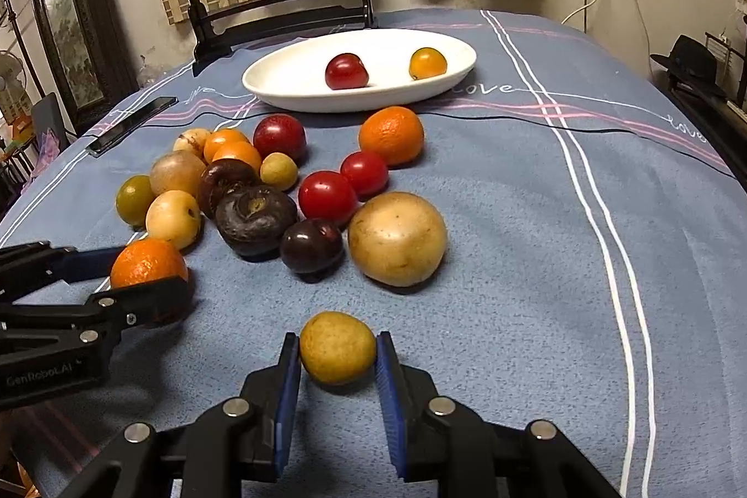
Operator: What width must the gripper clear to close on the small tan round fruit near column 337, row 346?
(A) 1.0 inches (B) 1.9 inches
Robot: A
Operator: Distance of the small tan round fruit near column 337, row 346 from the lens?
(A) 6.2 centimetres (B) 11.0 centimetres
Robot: B
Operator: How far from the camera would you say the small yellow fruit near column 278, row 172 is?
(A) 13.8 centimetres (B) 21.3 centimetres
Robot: B
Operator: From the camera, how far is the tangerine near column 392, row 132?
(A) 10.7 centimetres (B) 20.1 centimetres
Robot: B
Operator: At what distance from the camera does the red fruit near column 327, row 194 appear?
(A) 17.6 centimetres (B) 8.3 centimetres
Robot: A
